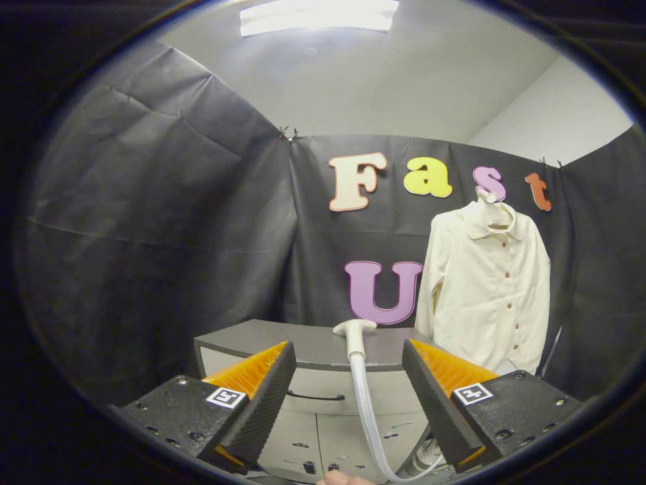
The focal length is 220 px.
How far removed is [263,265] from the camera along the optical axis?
0.75m

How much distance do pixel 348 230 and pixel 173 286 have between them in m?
0.69

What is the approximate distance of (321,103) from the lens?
1.81m

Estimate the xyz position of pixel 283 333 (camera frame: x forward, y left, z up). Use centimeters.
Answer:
(51.6, 10.8, -26.3)

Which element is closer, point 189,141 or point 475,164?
point 189,141

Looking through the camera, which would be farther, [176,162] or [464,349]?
[176,162]

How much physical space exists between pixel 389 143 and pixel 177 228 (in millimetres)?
1033

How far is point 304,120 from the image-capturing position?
2.06m

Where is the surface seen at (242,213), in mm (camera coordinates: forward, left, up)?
(736, 285, 118)

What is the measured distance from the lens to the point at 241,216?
73.4 centimetres

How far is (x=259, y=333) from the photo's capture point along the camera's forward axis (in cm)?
49.0

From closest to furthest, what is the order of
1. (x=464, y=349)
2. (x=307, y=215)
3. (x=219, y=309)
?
(x=464, y=349) → (x=219, y=309) → (x=307, y=215)

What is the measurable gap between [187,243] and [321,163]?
0.73 metres

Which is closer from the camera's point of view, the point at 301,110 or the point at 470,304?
the point at 470,304

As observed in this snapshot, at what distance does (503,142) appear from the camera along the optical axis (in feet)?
4.68

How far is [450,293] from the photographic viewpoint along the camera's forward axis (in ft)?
1.50

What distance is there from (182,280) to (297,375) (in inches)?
17.03

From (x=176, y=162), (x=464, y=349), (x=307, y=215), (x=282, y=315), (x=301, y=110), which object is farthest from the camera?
(x=301, y=110)

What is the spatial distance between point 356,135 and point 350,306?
38.64 inches

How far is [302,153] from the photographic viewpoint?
3.364 feet

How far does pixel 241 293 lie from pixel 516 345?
2.804 feet

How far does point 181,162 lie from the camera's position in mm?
488

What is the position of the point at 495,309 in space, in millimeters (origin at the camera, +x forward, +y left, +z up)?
(408, -432, -194)
